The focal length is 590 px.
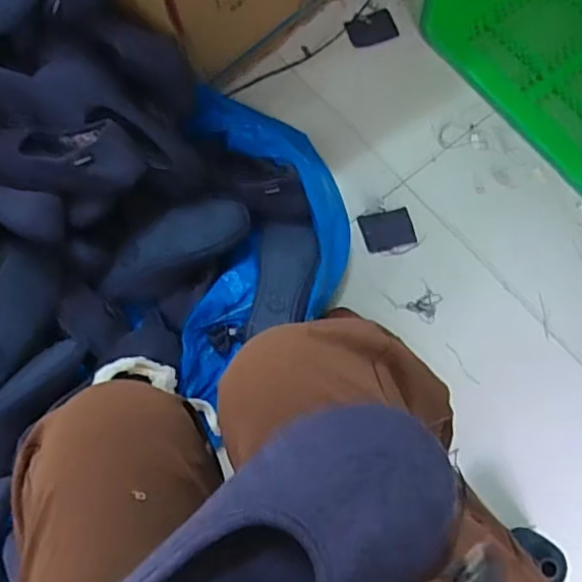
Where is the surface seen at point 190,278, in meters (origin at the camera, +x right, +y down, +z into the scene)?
(-0.143, -0.018, 0.845)

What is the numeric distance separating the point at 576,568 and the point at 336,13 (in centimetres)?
92.7

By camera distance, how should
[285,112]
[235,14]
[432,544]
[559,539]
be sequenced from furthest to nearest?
[285,112] → [235,14] → [559,539] → [432,544]

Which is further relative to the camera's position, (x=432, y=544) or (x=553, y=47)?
(x=553, y=47)

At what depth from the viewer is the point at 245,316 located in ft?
2.709

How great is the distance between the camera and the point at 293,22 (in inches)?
40.06

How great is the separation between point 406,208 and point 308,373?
1.986 ft

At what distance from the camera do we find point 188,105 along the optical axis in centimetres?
87.1

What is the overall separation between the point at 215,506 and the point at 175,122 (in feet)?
2.231

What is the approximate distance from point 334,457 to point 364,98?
2.573ft

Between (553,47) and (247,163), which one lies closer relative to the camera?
(247,163)

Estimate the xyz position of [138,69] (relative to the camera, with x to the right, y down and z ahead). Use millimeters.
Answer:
(-214, -311, 832)

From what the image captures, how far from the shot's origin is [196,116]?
879 mm

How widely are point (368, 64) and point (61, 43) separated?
48.0 cm

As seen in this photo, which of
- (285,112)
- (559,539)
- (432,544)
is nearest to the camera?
(432,544)

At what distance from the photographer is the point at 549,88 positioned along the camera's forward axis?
95.7cm

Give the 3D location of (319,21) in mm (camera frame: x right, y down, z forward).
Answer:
(51, -471, 1032)

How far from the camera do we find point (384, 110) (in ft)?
3.169

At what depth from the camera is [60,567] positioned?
33.6 cm

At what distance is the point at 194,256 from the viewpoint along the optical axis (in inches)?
33.14

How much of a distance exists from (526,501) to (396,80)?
672 millimetres

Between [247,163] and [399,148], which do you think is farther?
[399,148]

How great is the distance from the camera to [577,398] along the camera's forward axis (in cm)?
81.2
